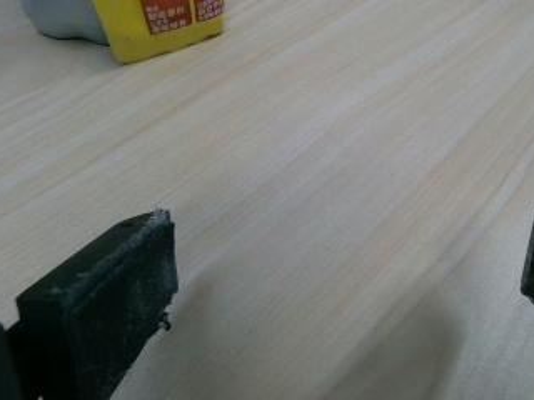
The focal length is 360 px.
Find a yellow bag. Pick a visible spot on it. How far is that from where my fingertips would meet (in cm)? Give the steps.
Where the fingertips would meet: at (350, 220), depth ~ 11.2 cm
Yellow bag: at (151, 27), depth ~ 13.3 cm
Forward = object depth - fingertip depth = 13.3 - 11.2 = 2.1 cm
Right of the fingertips ~ -7.2 cm
Down from the fingertips ~ -7.0 cm
Distance = sqrt(forward**2 + right**2 + down**2) = sqrt(2.1**2 + (-7.2)**2 + (-7.0)**2) = 10.3 cm
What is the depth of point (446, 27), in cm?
17.9
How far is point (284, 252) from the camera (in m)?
0.115
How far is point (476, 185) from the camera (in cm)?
13.5
